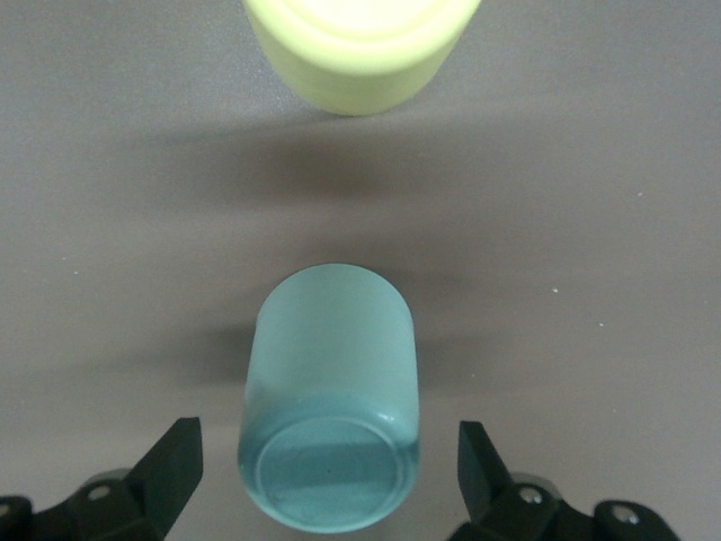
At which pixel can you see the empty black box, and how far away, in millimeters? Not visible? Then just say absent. absent
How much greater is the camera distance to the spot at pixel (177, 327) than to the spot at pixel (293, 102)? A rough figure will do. Approximately 32 millimeters
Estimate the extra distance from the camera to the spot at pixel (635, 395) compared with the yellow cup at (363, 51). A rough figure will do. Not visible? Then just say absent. Approximately 135 millimeters
